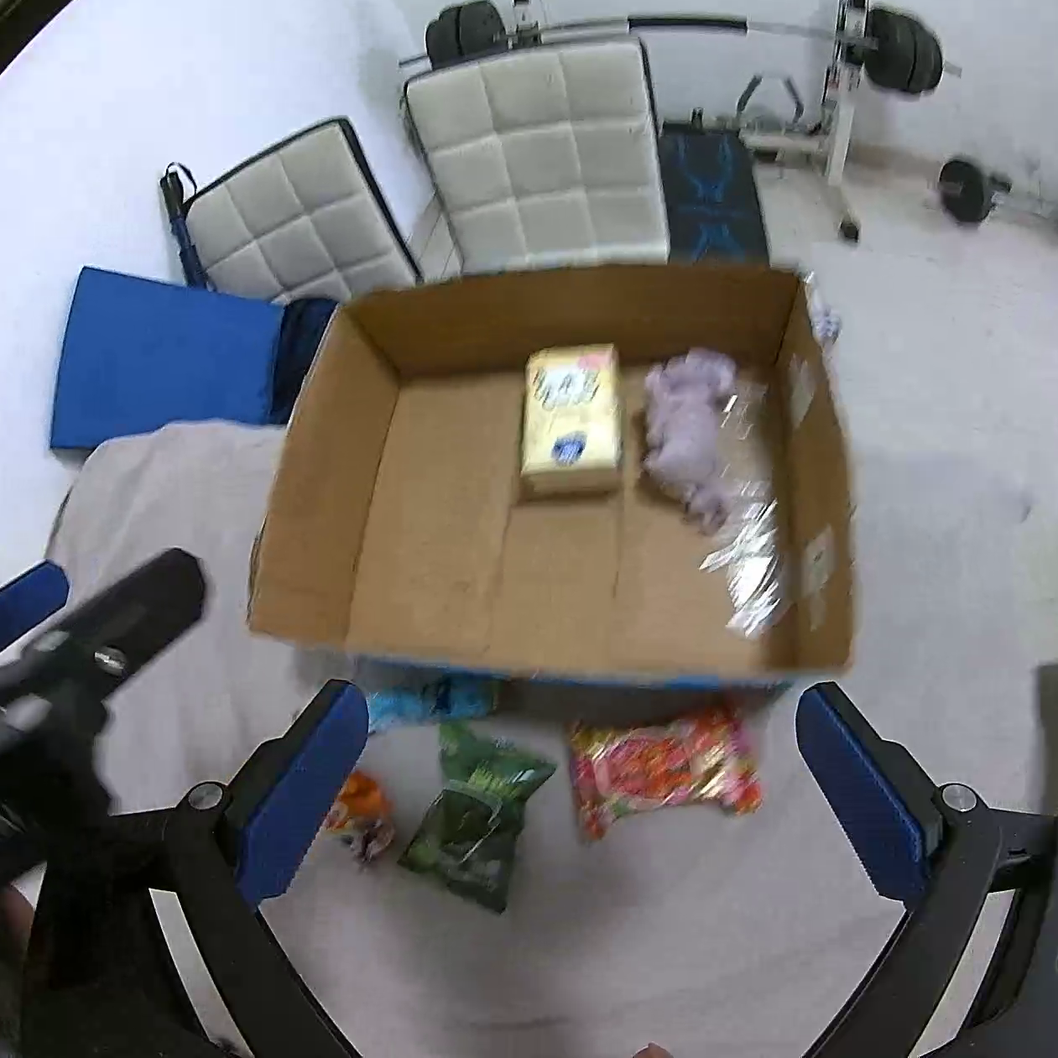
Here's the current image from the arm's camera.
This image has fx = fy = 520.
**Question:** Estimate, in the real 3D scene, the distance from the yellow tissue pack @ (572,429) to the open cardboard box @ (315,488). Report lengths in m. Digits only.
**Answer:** 0.183

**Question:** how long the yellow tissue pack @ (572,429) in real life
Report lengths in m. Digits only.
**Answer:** 0.106

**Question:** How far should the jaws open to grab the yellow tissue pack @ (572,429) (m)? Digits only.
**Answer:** 0.066

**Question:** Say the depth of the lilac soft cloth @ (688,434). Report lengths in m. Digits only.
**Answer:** 0.319

